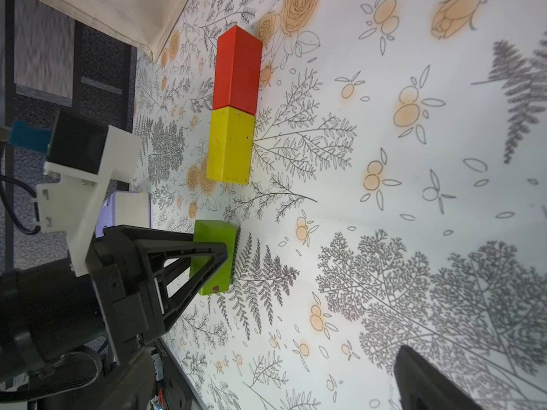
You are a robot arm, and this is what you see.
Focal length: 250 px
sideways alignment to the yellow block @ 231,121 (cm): left 4
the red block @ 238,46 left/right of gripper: left
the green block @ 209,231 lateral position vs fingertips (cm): left 6
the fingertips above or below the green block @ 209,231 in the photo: below
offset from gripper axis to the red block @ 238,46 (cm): left 3; up 12
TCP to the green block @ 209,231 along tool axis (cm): 13
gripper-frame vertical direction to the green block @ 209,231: down
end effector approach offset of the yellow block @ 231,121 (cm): 16
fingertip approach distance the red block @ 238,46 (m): 0.18
